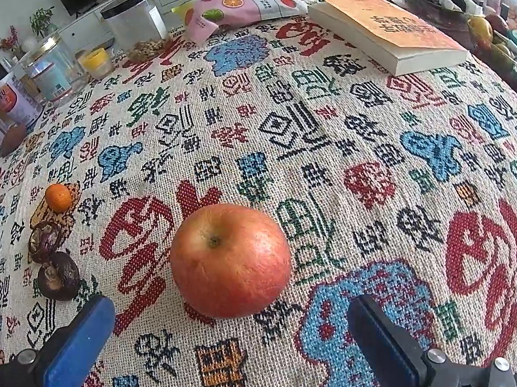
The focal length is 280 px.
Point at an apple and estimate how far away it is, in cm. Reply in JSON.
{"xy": [229, 251], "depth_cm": 12.8}
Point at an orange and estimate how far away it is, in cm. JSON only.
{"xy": [57, 195], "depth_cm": 24.5}
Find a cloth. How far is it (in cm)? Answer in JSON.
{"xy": [426, 193], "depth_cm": 16.8}
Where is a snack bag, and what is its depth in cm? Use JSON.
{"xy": [244, 5], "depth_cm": 32.8}
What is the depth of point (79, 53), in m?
2.06
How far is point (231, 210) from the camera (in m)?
0.14
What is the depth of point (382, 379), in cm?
7.1
